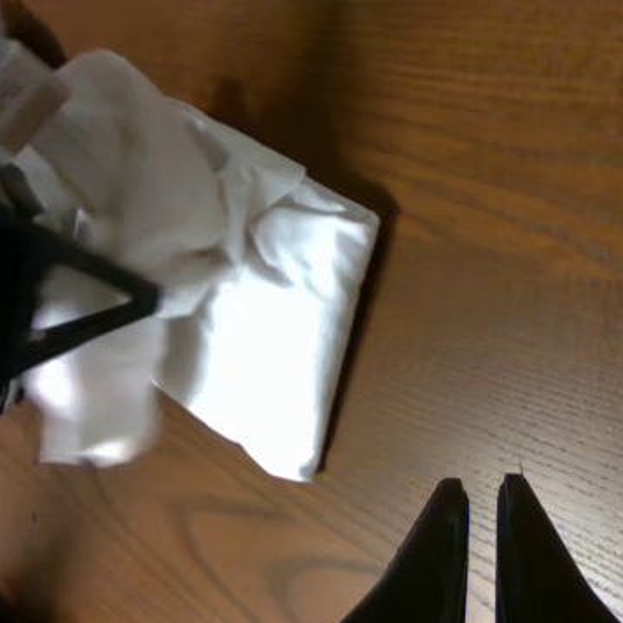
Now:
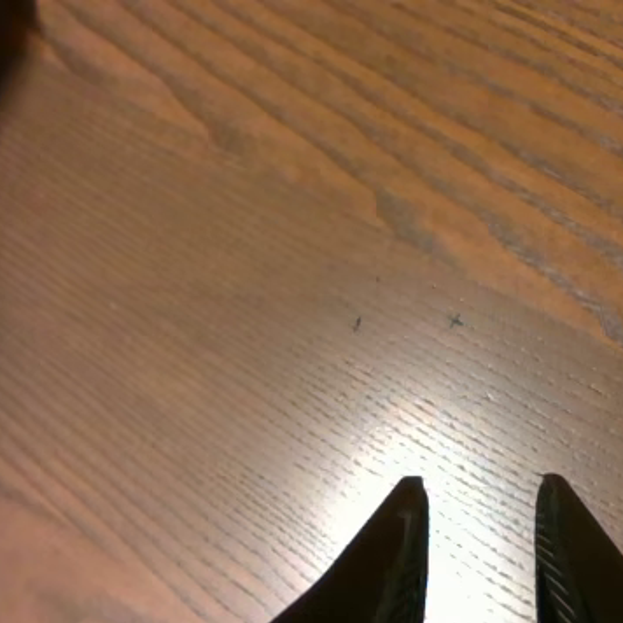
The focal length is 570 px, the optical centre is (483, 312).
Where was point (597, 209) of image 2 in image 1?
[413, 160]
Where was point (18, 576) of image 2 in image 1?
[150, 494]
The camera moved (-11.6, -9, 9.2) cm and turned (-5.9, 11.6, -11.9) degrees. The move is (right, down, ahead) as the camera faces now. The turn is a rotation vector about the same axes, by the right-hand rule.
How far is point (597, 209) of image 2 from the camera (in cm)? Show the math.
Same point in image 1: (413, 160)
Lens distortion: small
With the camera's turn undone = (413, 160) rotated by (5.9, -11.6, 11.9) degrees = (330, 63)
Parallax in x = 330 − 597 = -267 px
Pixels from centre = 330 − 483 = -153 px
Depth = (focal length × move right − pixels from centre × move ahead) ÷ parallax = (570 × (-11.6) − (-153) × 9.2) ÷ (-267) = (-6612 − (-1407.6)) ÷ (-267) = -5204.4 ÷ (-267) = 19.5 cm
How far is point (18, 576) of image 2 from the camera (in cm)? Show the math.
Same point in image 1: (150, 494)
Lens distortion: small
With the camera's turn undone = (150, 494) rotated by (5.9, -11.6, 11.9) degrees = (-48, 361)
Parallax in y = 361 − 576 = -215 px
Pixels from centre = 361 − 312 = 49 px
Depth = (focal length × move down − pixels from centre × move ahead) ÷ parallax = (570 × (-9) − 49 × 9.2) ÷ (-215) = (-5130 − 450.8) ÷ (-215) = -5580.8 ÷ (-215) = 26.0 cm
